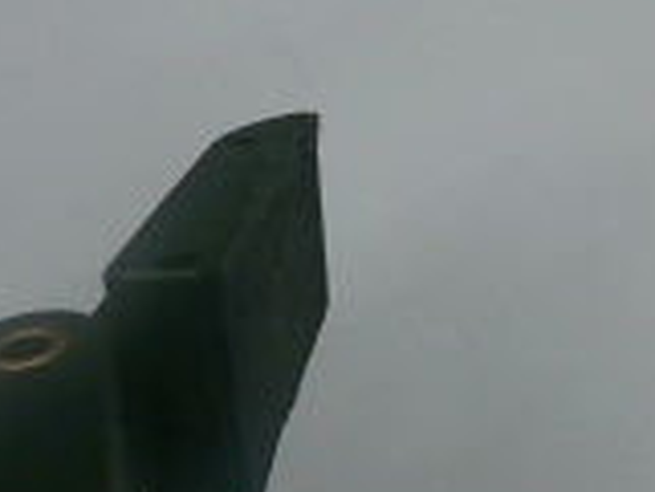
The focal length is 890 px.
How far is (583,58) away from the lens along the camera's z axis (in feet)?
0.85

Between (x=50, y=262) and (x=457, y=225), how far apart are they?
10.2 cm

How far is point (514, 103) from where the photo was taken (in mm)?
252

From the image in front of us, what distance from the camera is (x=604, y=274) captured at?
0.22 metres

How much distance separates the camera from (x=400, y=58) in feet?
0.87

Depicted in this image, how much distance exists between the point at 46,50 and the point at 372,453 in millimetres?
155

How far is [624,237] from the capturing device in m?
0.23

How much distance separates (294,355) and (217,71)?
17.9cm

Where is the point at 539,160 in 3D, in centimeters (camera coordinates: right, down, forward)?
(5.9, -2.4, 24.2)

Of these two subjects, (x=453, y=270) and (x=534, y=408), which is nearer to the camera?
(x=534, y=408)

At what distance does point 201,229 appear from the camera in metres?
0.09

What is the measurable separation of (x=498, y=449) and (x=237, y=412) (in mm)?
131

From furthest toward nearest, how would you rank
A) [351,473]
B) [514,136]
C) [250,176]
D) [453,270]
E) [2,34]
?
1. [2,34]
2. [514,136]
3. [453,270]
4. [351,473]
5. [250,176]

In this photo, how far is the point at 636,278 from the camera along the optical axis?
0.724ft

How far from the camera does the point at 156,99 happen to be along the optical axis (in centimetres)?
26.3

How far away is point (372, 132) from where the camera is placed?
0.823 feet

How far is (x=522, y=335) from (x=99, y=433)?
15.9 cm

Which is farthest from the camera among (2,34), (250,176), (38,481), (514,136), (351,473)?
(2,34)

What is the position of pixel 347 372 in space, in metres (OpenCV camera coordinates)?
(0.006, 0.030, 0.215)

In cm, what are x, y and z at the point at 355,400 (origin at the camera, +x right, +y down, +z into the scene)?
(0.7, 3.6, 21.1)

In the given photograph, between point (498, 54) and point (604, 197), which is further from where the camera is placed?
point (498, 54)
